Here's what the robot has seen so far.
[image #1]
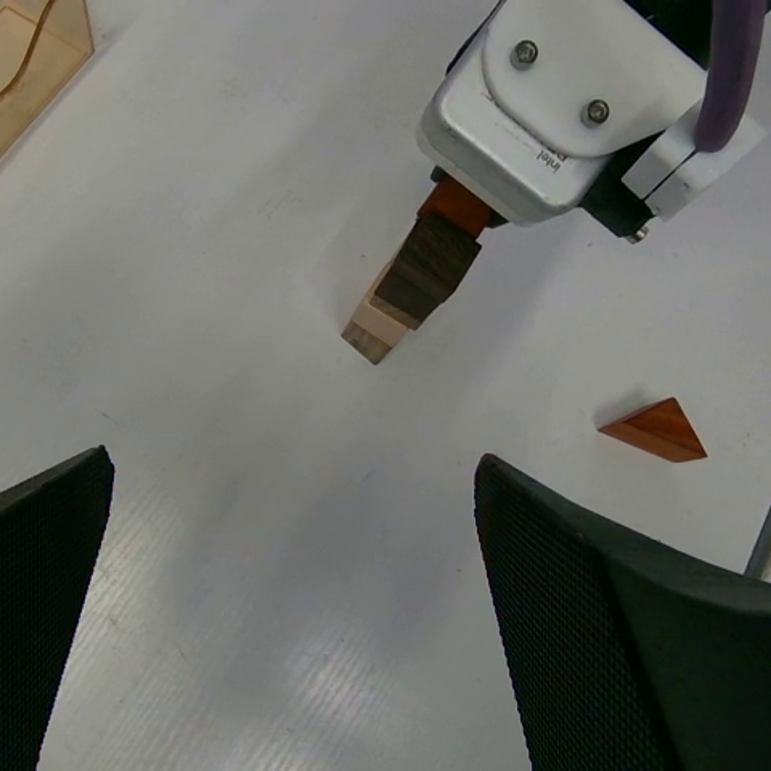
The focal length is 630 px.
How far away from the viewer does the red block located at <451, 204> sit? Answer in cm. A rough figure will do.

Roughly 29 cm.

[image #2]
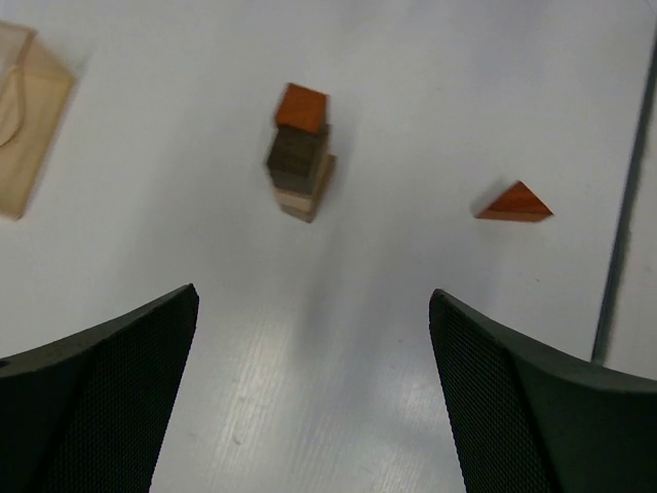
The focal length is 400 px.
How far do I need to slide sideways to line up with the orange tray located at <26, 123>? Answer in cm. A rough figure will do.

Approximately 27 cm to the left.

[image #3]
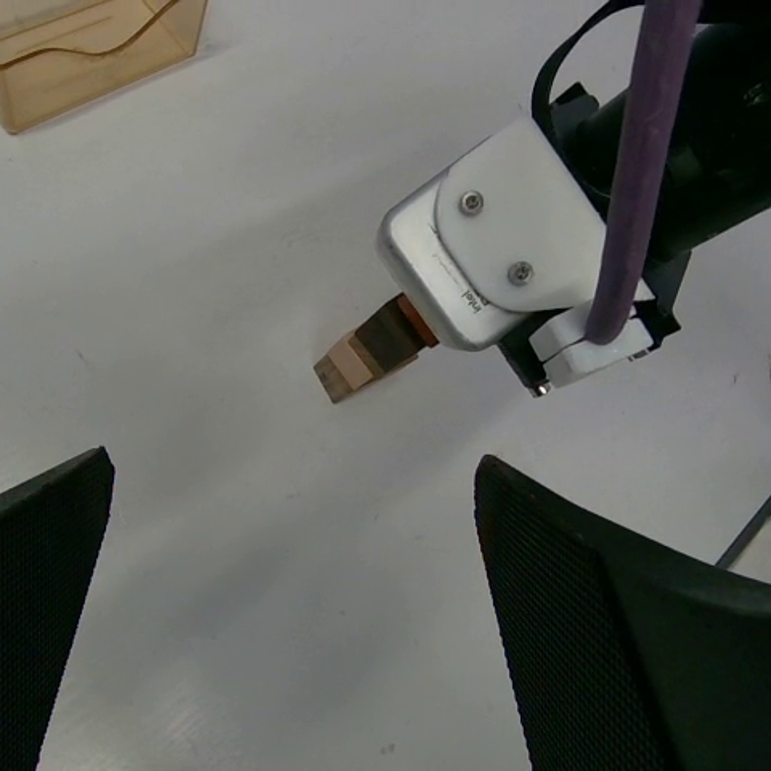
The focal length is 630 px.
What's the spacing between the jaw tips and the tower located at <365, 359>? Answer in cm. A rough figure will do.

It's 22 cm.

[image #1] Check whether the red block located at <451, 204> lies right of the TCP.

Yes

